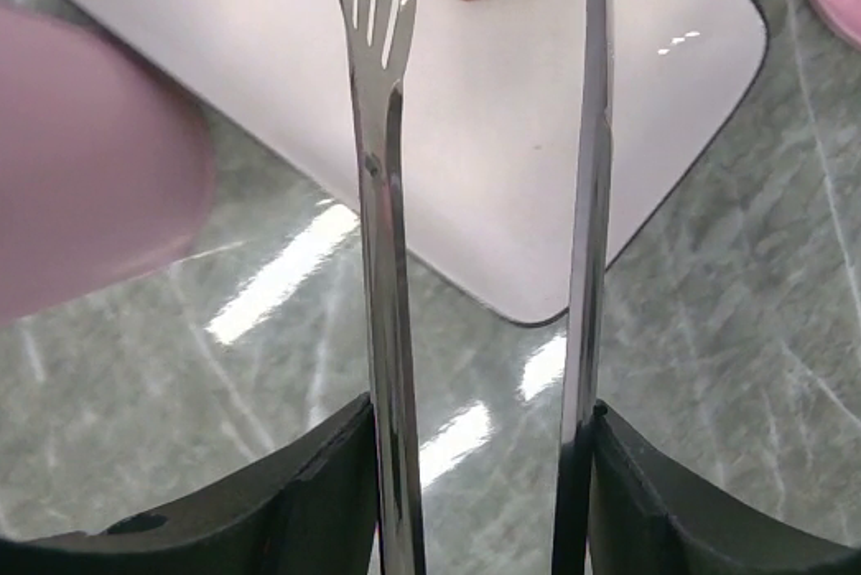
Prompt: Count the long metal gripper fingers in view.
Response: Two.

Prompt: Work out how far the gripper fingertips are from the point at pixel (68, 163). In meters, please. Round it. Tell me briefly.
Response: approx 0.14 m

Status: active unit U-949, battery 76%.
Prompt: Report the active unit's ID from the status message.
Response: The active unit's ID is U-949.

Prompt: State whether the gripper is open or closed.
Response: It's open.

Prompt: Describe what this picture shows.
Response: Two long metal gripper fingers, one with a fork-like end, extend over a pale board with rounded corners on a shiny grey marbled surface, with a pink object at the left.

